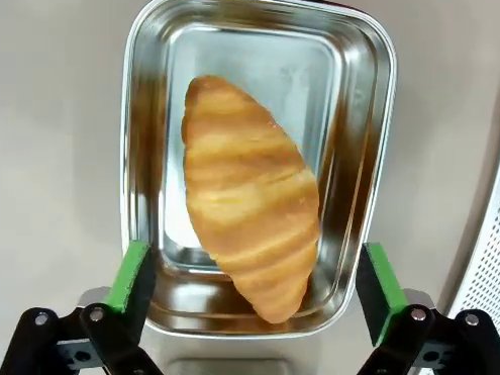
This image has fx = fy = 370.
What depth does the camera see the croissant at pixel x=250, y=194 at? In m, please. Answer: Close to 0.175 metres.
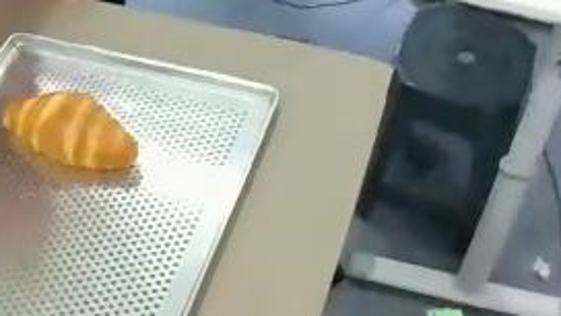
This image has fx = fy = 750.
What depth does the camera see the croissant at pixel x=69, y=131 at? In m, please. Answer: Close to 0.661 metres.
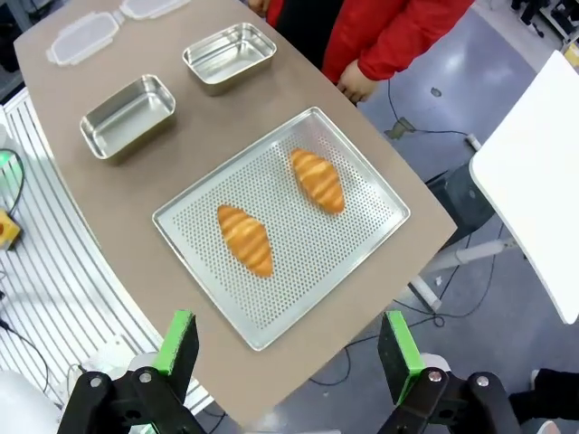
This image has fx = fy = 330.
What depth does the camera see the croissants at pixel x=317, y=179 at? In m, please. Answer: Close to 0.585 metres.
